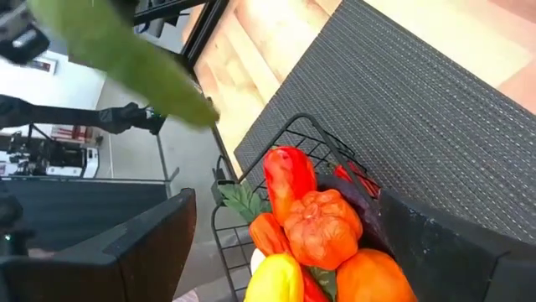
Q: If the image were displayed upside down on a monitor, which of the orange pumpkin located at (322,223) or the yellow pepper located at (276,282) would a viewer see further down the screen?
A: The orange pumpkin
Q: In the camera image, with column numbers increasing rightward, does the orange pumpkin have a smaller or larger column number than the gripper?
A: Larger
